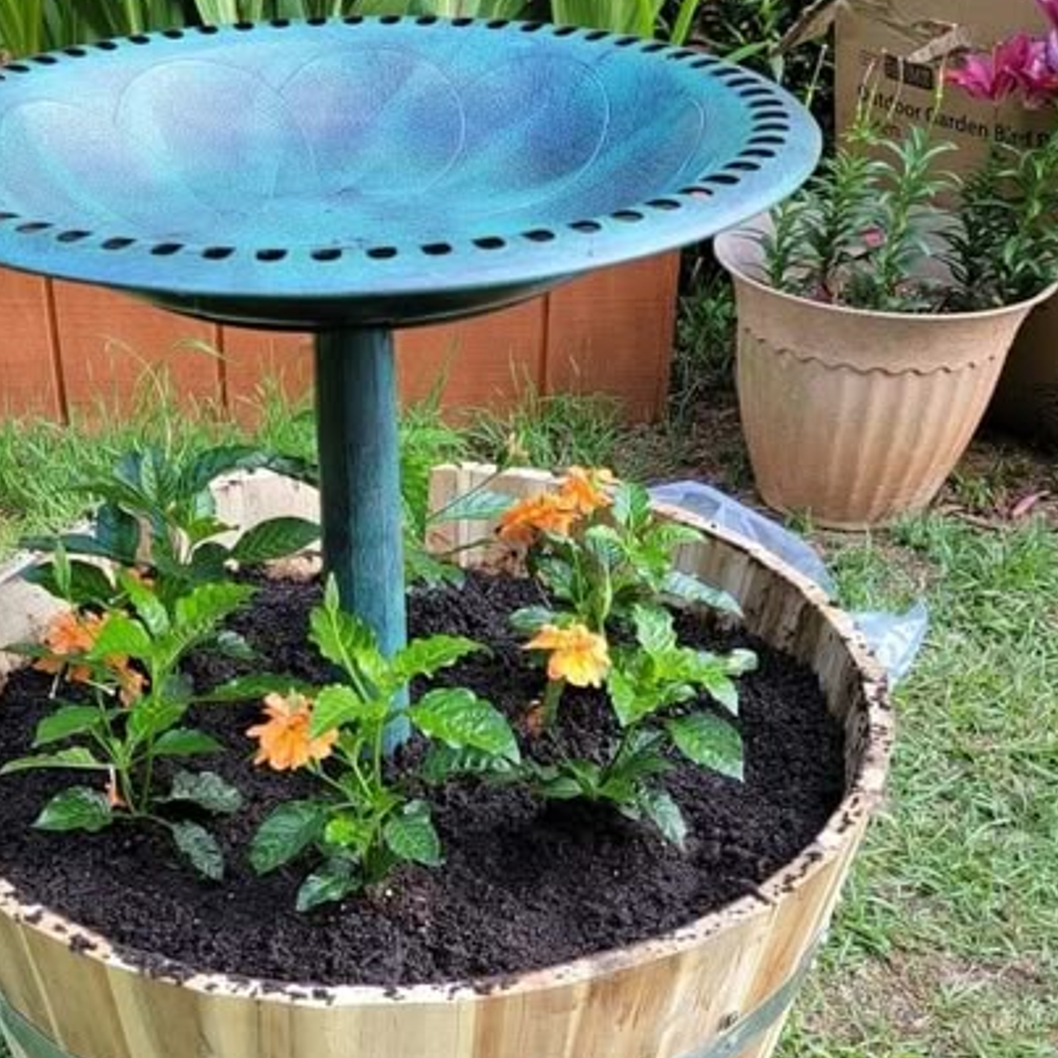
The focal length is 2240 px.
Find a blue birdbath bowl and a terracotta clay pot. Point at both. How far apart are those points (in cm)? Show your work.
Blue birdbath bowl: pixel (345, 192), depth ≈ 139.6 cm
Terracotta clay pot: pixel (857, 395), depth ≈ 236.3 cm
Gap across the image ≈ 49.9 cm
Depth gap = 236.3 − 139.6 = 96.7 cm
Straight-line distance = √(gap across the image² + depth gap²) = √(49.9² + 96.7²) = 108.8 cm
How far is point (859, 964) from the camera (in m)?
1.854
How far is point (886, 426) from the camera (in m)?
2.389
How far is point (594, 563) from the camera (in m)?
1.500
